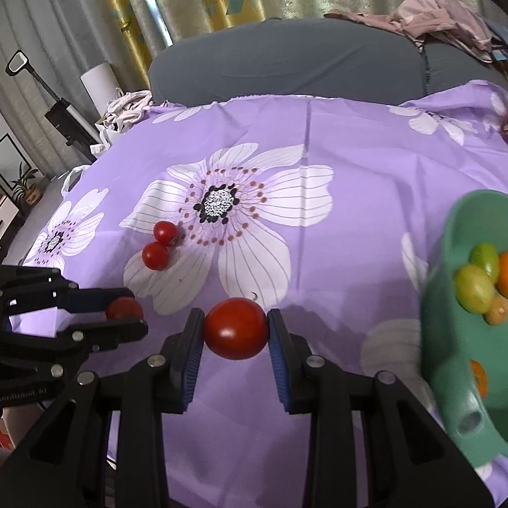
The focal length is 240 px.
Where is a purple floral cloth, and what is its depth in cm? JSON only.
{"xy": [309, 207], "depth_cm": 21.6}
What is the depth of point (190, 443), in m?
0.12
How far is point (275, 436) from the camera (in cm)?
11.8
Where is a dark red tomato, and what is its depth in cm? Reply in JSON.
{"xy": [235, 325], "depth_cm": 10.4}
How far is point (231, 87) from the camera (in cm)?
50.9
